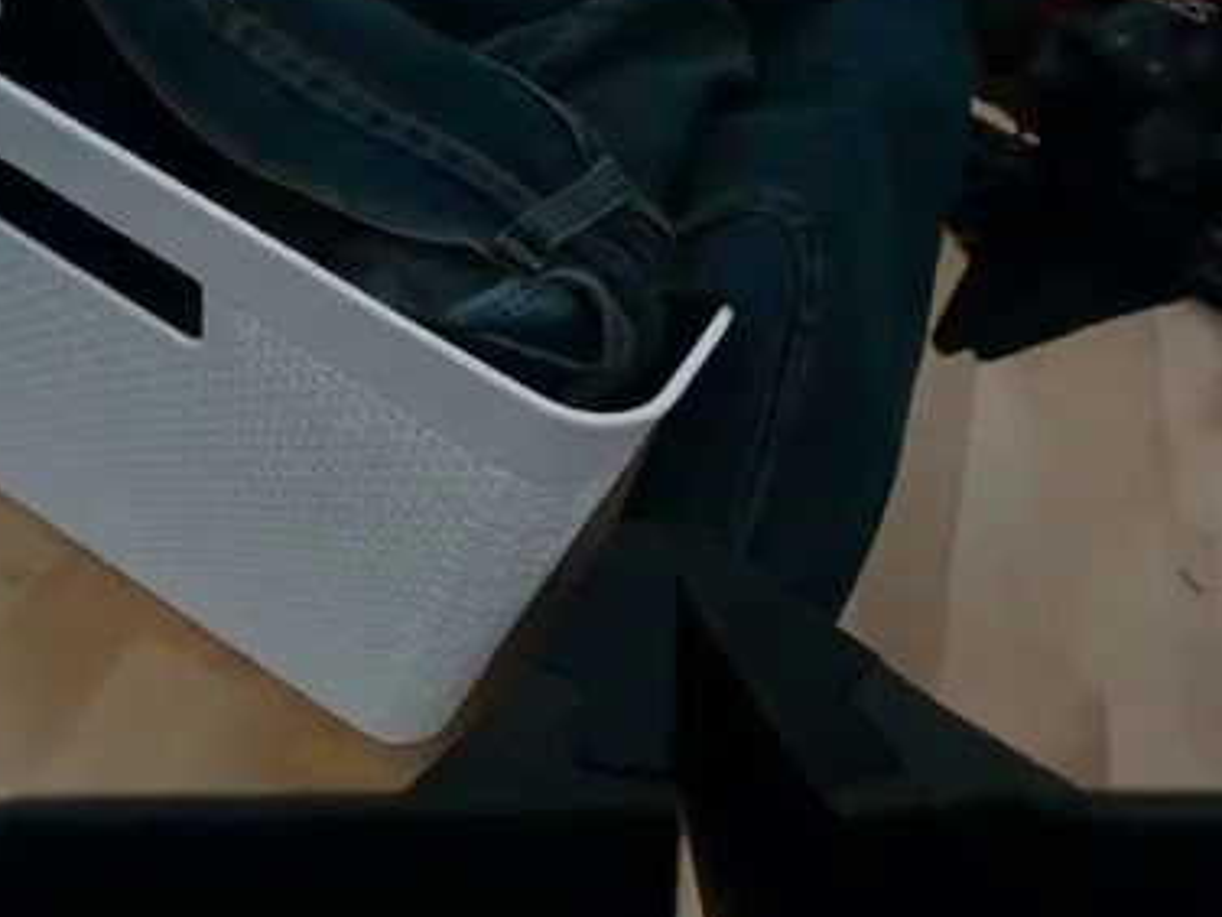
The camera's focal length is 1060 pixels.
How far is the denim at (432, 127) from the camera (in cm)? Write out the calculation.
Actual size ≈ 28.3 cm
Edges: (4, 0), (932, 277)
Apparent size = √((932 − 4)² + (277 − 0)²) = 968 px
Depth = focal length × actual size / apparent size = 1060 × 28.3 / 968 = 31.0 cm
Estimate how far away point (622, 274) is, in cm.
26.6
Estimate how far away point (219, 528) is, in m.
0.314
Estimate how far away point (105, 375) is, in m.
0.285
